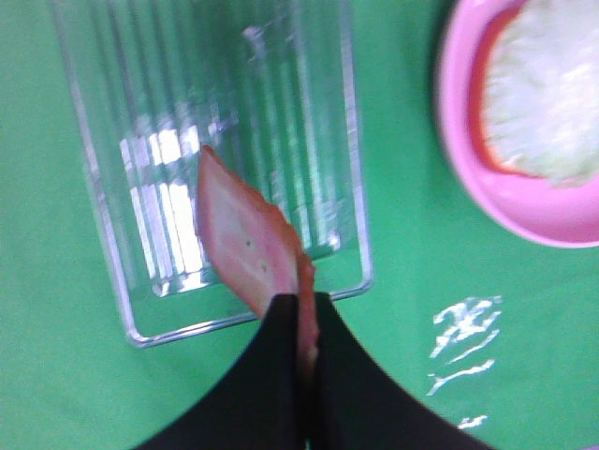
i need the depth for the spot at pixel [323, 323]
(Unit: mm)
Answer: 98
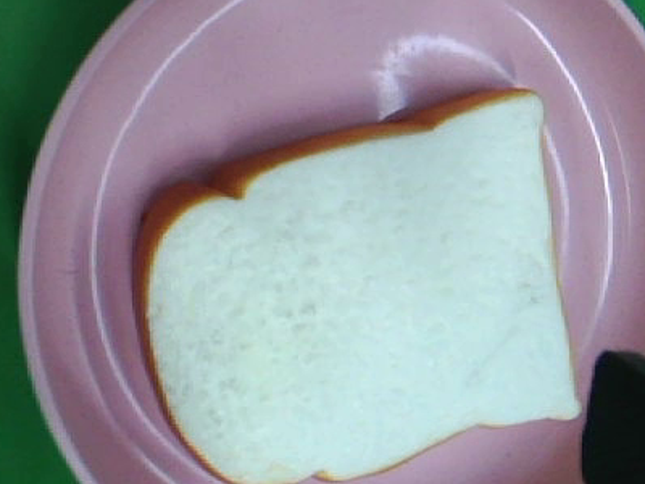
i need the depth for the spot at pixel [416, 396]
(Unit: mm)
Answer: 243
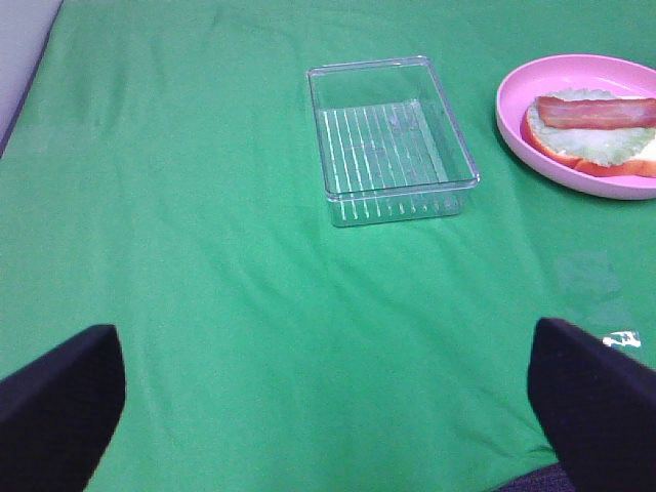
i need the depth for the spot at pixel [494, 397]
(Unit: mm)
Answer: 360
